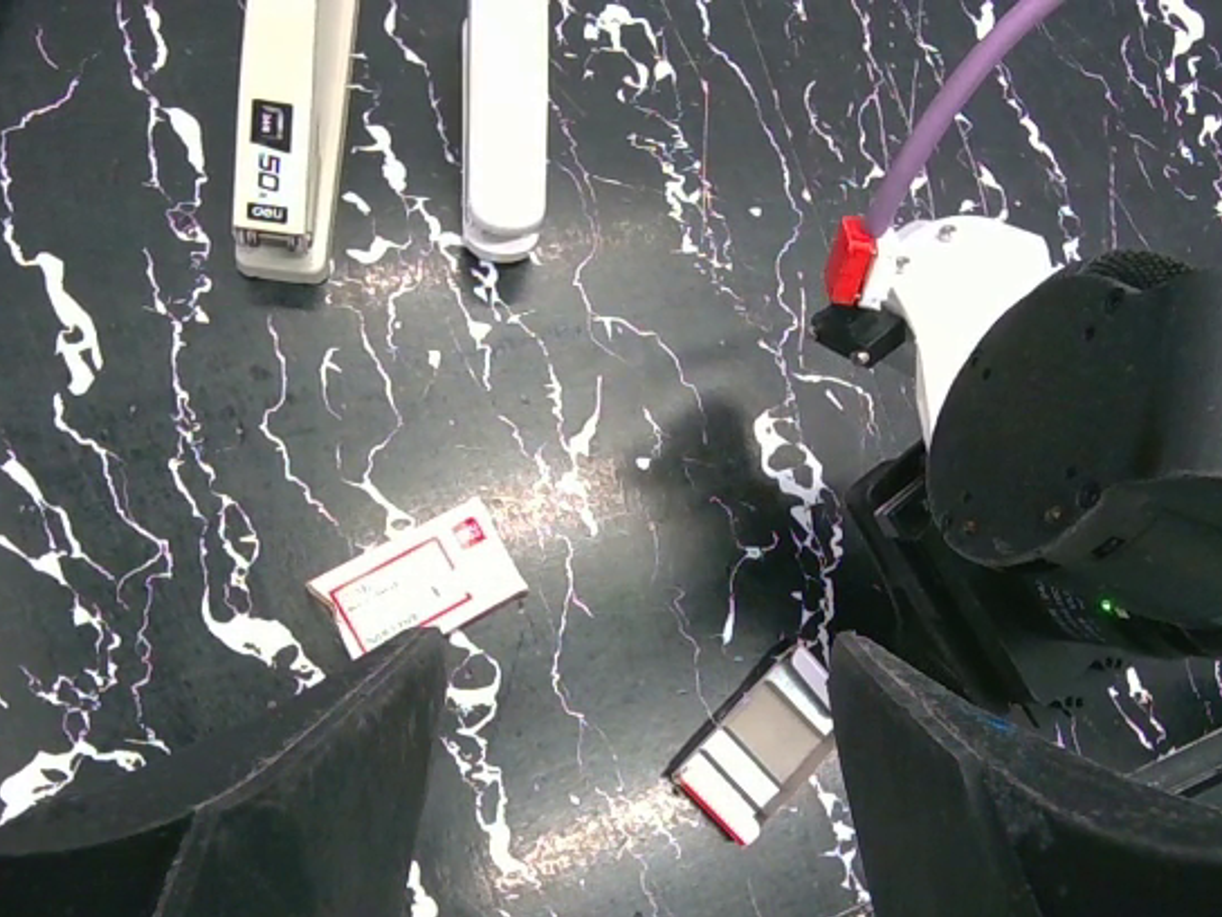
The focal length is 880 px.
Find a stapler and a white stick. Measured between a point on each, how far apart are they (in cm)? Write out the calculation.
Stapler: at (295, 133), depth ≈ 29.6 cm
White stick: at (506, 124), depth ≈ 31.4 cm
Offset across the image ≈ 7.0 cm
Depth offset = 31.4 − 29.6 = 1.8 cm
Total distance = √(offset across the image² + depth offset²) = √(7.0² + 1.8²) = 7.2 cm
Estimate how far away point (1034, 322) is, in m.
0.171
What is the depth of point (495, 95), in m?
0.313
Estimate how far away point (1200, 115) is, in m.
0.460
